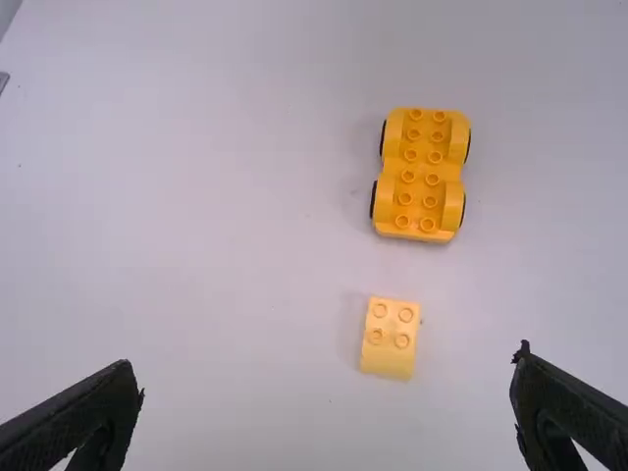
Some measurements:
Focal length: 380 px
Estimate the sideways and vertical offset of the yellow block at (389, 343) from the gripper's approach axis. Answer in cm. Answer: Move the gripper 4.0 cm right and 8.6 cm down.
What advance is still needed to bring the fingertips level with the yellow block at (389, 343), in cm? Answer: Roughly 11.0 cm ahead of the tips.
